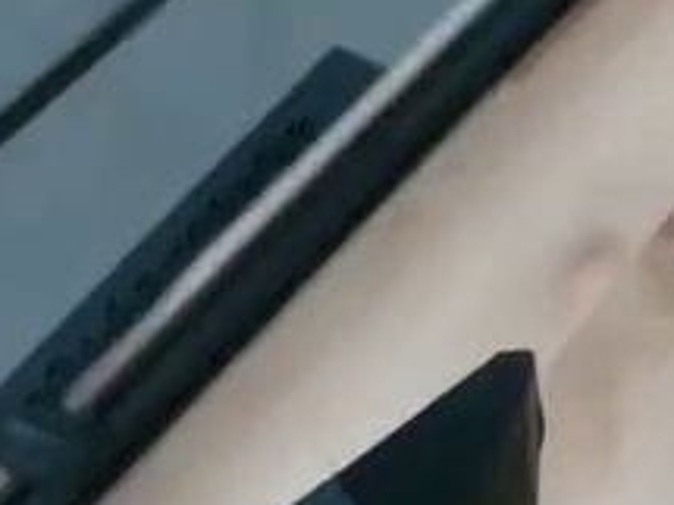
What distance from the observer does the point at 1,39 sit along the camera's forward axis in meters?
1.988

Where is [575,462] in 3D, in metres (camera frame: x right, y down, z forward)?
(0.072, 0.064, 0.302)

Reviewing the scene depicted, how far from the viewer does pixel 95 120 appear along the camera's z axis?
1773 mm

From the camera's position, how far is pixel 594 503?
0.964 ft

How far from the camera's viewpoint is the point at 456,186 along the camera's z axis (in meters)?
0.375

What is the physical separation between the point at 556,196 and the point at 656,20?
0.292 ft

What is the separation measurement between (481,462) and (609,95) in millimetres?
317

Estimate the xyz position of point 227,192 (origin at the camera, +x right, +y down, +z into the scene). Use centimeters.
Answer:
(-7.5, -4.4, 79.0)

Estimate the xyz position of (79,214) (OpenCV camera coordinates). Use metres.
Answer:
(-0.369, -0.059, 1.670)

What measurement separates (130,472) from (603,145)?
194mm

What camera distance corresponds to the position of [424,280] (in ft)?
1.174

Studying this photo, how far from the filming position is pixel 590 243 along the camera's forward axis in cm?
34.1

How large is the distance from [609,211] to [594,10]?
0.098m

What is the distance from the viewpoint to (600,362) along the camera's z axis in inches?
12.46

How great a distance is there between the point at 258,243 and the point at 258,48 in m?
1.390

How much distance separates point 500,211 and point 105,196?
4.491 ft

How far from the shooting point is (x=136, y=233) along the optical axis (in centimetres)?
160.7

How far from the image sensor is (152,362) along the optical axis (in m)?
0.366
